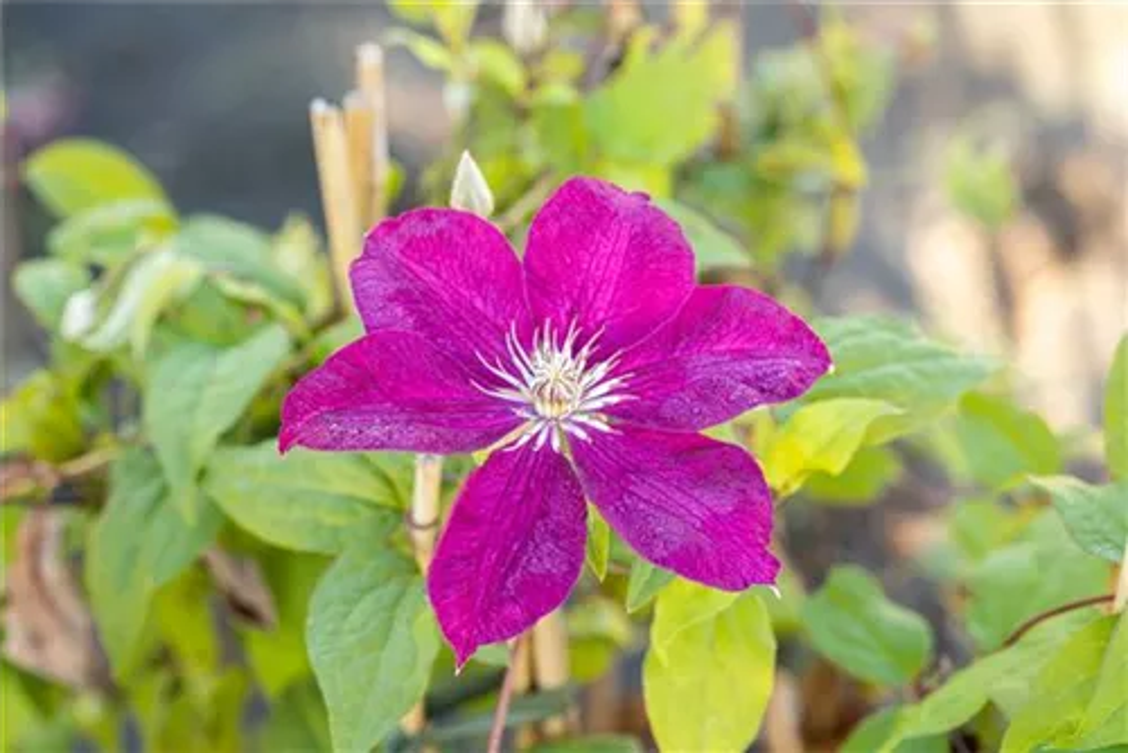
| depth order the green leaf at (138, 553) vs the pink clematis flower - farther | The green leaf |
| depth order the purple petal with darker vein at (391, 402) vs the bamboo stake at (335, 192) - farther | The bamboo stake |
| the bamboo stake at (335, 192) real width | 0.008 m |
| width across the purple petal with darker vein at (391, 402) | 0.026 m |
